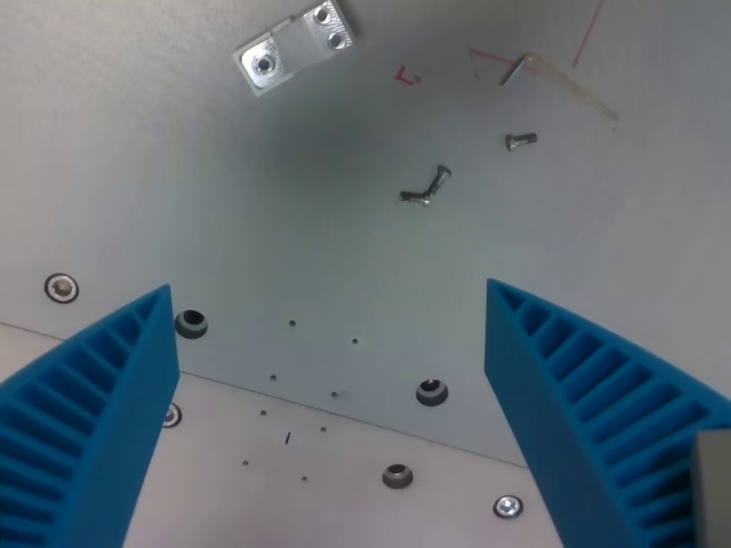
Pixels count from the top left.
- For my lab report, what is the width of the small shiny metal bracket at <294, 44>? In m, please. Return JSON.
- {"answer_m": 0.022}
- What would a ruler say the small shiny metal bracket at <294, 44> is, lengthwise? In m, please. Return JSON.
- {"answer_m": 0.052}
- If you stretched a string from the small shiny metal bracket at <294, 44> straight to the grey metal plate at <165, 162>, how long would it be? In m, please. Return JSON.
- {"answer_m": 0.092}
